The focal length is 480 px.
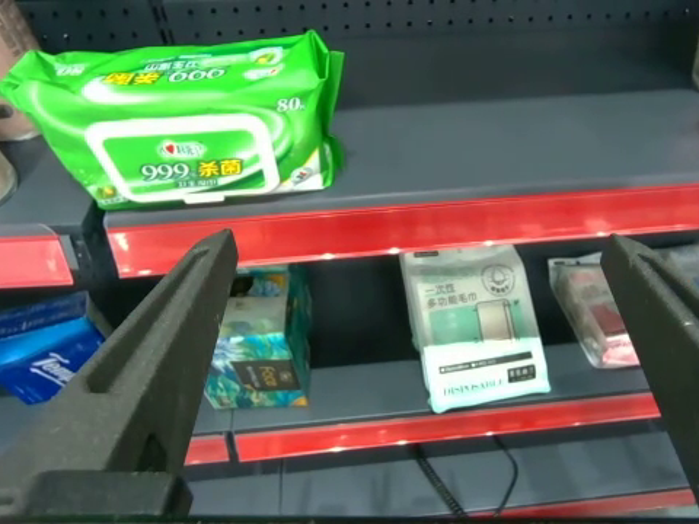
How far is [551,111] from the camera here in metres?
0.441

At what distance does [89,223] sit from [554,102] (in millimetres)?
428

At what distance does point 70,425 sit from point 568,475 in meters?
1.107

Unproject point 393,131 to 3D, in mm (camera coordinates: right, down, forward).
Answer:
(40, -119, 434)

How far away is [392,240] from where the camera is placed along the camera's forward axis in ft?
1.238

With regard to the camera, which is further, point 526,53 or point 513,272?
point 513,272

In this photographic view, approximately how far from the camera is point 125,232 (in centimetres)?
37.7

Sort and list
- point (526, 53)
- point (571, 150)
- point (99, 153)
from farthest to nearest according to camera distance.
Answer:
point (526, 53), point (571, 150), point (99, 153)

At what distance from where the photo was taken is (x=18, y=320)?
0.718 meters

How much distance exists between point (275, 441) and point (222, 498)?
1.273 ft

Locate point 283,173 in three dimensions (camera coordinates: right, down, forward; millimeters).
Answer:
(-49, -65, 358)

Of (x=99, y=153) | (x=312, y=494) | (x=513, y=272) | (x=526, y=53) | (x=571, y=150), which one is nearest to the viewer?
(x=99, y=153)

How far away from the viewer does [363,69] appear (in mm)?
517

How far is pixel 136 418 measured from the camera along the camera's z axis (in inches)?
3.09

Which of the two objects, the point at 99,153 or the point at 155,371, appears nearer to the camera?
the point at 155,371

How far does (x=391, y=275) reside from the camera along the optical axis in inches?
31.53

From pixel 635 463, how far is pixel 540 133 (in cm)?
89.5

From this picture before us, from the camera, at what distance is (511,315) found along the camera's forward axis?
0.679 meters

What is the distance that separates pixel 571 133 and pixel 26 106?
16.41 inches

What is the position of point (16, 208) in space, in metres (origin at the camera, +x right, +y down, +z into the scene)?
(-0.263, -0.042, 0.394)

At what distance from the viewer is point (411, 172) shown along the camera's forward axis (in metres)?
0.389

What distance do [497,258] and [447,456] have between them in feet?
1.670

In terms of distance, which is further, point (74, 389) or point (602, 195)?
point (602, 195)
